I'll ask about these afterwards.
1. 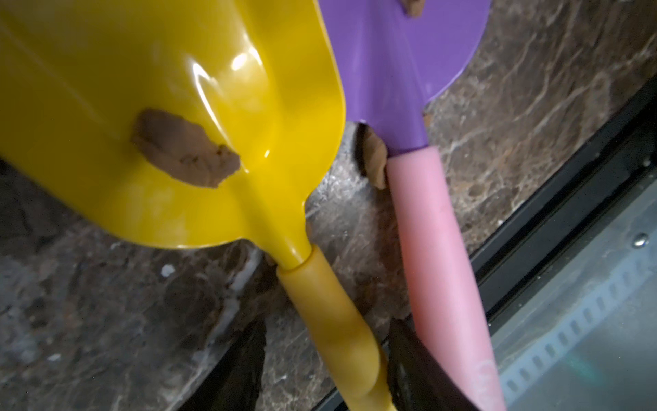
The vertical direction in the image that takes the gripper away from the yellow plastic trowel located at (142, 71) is down.
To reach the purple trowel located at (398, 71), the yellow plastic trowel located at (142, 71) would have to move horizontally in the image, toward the right.
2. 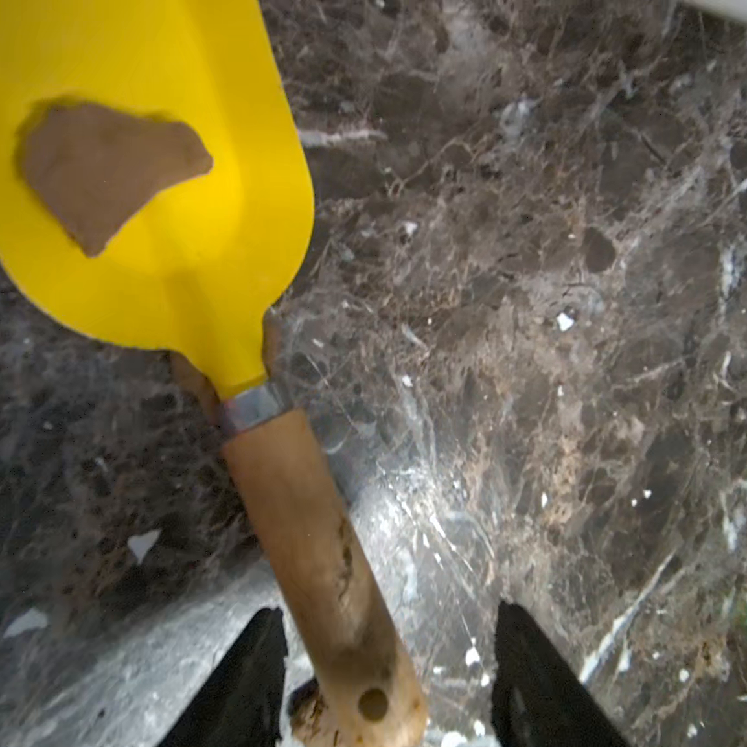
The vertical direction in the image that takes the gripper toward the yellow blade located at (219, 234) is up.
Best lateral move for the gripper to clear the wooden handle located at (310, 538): right.
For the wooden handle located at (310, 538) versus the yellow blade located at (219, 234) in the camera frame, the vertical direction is down.
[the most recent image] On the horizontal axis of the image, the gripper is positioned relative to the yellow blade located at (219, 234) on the right.
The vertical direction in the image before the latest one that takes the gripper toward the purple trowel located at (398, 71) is up.
